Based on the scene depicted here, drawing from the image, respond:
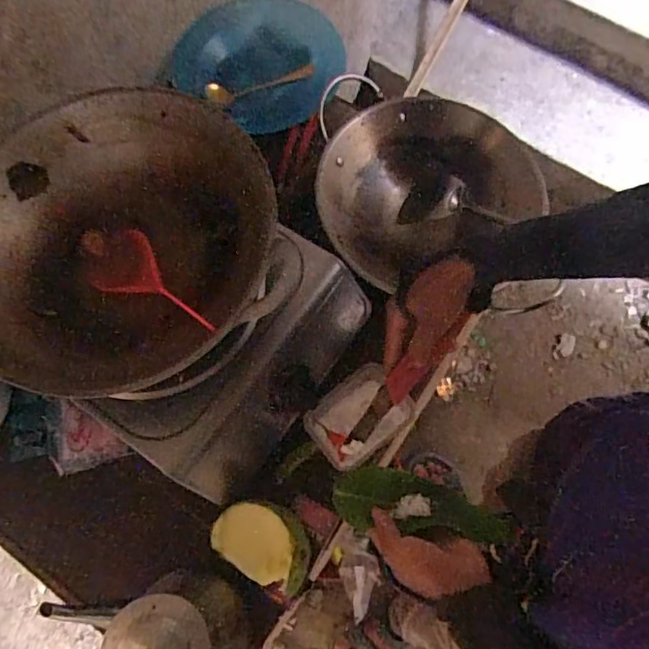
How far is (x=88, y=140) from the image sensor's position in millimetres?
547

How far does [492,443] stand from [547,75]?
95.3 cm

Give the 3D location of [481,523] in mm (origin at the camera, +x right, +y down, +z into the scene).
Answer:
(146, 184, 496)

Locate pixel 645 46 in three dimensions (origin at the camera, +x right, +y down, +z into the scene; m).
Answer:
(0.767, -0.665, 1.276)

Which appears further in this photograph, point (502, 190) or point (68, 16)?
point (502, 190)

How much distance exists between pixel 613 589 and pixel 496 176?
1.529ft

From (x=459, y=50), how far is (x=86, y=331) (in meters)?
1.238

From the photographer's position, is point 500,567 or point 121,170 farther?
point 121,170

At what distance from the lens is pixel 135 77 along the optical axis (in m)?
0.661

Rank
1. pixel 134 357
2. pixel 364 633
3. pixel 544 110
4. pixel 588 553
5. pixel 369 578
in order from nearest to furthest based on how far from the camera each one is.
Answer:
pixel 588 553 → pixel 134 357 → pixel 369 578 → pixel 364 633 → pixel 544 110

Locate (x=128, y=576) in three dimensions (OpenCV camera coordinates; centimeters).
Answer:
(-21.4, 27.4, 58.3)

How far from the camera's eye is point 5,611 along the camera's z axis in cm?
126.5

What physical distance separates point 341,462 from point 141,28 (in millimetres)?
566

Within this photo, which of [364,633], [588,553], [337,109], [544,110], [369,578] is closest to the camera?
[588,553]

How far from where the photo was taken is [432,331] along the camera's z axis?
0.535m

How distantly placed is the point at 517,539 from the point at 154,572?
384 millimetres

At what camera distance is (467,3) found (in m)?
1.318

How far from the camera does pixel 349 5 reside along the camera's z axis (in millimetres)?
1181

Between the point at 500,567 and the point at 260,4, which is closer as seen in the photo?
the point at 500,567

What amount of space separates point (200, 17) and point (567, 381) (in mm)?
1209

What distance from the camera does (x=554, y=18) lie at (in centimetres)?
132.4

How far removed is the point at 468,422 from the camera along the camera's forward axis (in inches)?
53.43

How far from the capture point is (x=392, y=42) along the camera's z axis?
4.484 ft
